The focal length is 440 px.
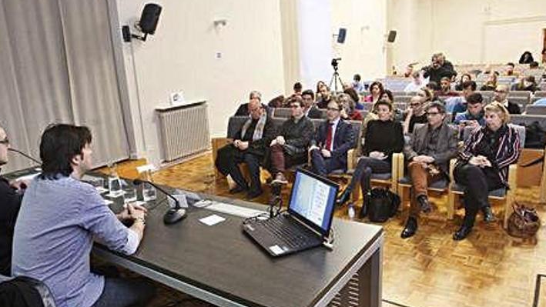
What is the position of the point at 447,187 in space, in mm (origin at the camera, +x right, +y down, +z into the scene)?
(1501, 292, 3823)

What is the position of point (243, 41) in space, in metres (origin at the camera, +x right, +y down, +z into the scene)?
(-0.52, -1.98, 7.72)

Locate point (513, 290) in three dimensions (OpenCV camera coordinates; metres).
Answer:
(1.48, 0.85, 2.75)

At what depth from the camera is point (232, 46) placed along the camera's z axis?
7.49 meters

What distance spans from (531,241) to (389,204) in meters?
1.10

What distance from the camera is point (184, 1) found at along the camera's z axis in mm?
6516

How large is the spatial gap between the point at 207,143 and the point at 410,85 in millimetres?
4022

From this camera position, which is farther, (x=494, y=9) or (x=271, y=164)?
(x=494, y=9)

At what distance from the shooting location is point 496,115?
3.60 metres

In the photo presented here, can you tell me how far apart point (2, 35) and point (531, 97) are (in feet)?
20.7

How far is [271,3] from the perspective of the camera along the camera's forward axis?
8.34m

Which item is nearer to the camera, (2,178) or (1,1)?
(2,178)

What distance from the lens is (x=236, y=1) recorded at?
748cm

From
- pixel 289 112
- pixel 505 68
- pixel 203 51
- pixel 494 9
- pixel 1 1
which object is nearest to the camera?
pixel 1 1

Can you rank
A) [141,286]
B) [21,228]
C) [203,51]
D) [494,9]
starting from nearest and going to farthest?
[21,228] < [141,286] < [203,51] < [494,9]

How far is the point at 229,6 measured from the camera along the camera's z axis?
734 cm

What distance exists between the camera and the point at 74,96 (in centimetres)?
535

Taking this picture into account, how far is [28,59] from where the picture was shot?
4.90 m

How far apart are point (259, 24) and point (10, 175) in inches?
224

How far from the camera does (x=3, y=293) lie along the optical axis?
1.40m

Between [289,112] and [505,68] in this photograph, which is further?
[505,68]

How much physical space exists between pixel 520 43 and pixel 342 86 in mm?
8843

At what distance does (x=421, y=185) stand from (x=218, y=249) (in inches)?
96.1
